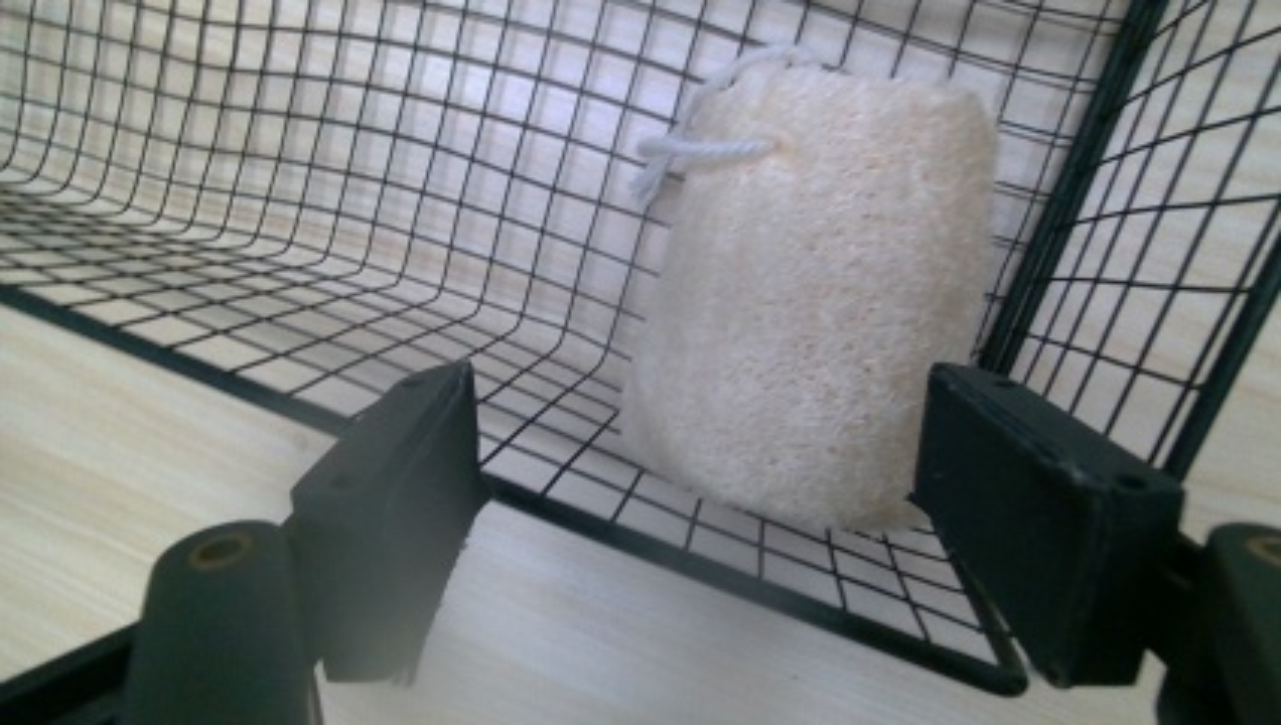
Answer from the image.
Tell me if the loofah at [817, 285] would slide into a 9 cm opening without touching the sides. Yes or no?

yes

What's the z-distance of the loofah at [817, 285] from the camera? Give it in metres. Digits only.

0.110

